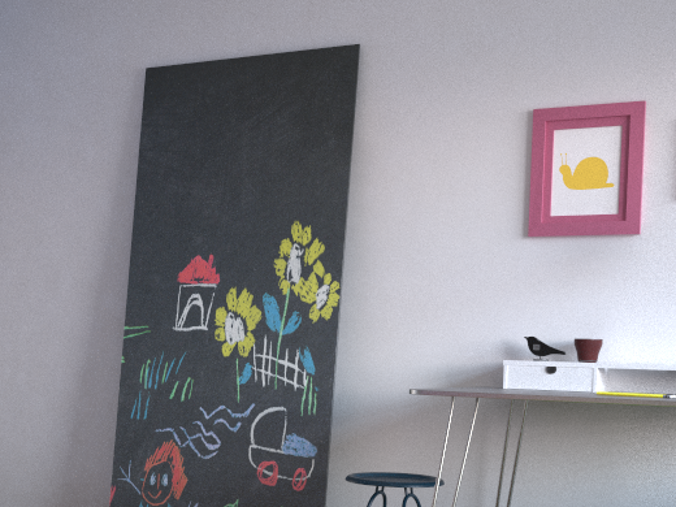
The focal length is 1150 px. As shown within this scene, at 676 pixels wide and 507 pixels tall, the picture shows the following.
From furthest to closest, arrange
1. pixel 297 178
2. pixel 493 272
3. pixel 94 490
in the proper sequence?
pixel 94 490 > pixel 297 178 > pixel 493 272

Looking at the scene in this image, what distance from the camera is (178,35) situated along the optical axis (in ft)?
15.8

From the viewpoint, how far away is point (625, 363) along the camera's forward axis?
3.96 m

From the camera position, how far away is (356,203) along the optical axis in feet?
14.5

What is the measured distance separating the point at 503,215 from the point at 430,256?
300mm

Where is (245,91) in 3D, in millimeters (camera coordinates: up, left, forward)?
(629, 369, 4615)

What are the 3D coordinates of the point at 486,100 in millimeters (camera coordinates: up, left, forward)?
(534, -522, 4251)

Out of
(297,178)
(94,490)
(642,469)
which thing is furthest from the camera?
(94,490)

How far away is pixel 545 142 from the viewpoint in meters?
4.13

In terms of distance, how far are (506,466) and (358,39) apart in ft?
5.52

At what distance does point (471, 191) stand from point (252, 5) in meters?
1.20

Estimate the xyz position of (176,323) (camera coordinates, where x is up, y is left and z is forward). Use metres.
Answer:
(-0.27, 0.64, 4.55)

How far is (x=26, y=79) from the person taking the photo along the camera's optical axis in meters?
5.14

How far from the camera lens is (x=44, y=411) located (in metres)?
4.95

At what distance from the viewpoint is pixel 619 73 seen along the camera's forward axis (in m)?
4.07

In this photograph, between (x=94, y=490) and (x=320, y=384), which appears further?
(x=94, y=490)

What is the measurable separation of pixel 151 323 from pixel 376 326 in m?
0.93

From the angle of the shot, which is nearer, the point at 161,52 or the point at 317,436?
the point at 317,436

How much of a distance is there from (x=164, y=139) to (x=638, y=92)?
1.84m

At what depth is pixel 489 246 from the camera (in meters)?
4.19

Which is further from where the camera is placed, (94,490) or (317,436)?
(94,490)

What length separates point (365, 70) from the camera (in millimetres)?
4460

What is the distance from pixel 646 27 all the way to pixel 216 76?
5.37 ft
